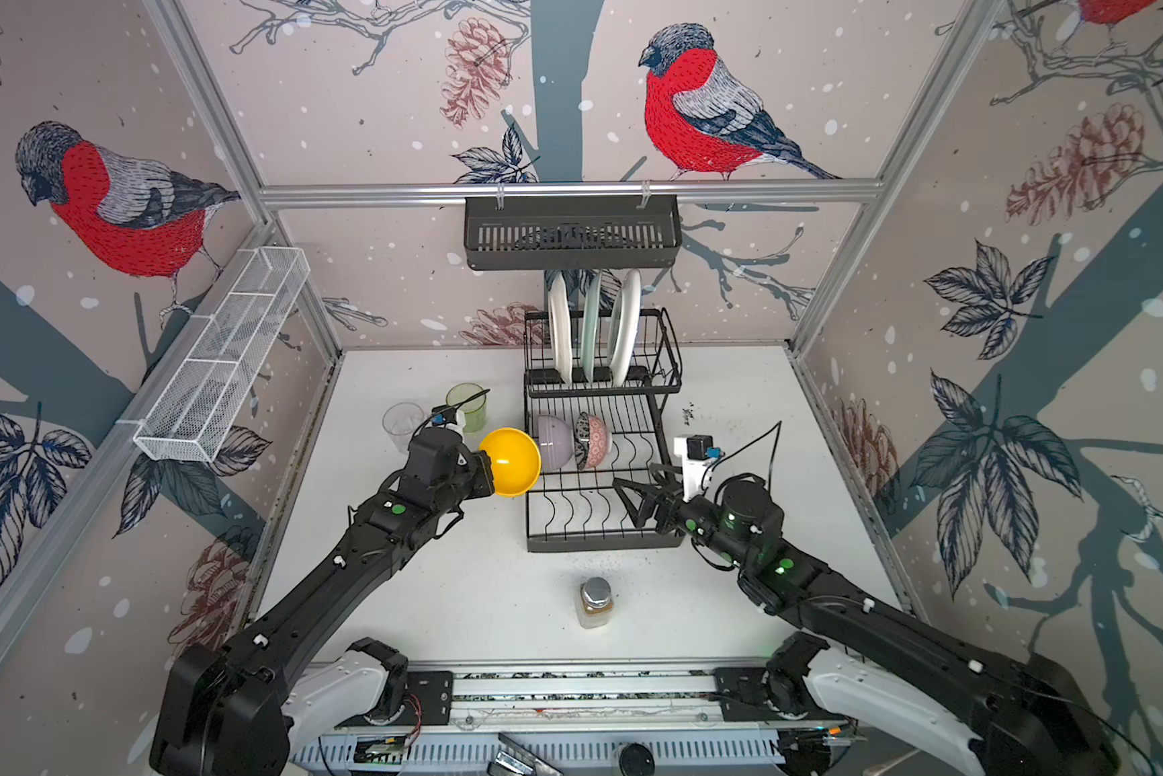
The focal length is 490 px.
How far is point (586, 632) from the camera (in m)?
0.810
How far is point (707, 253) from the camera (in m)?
1.086
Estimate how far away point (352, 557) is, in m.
0.522
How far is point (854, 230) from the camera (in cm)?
100.5
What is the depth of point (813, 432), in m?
1.080
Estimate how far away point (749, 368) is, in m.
1.199
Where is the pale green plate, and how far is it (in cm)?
(591, 313), 77.7 cm
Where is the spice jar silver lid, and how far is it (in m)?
(596, 606), 0.734 m
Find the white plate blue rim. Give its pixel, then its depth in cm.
(625, 333), 77.0 cm
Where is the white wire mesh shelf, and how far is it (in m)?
(247, 310), 0.869 m
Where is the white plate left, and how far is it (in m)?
(558, 315), 0.781 m
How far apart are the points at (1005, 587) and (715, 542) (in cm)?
44.9
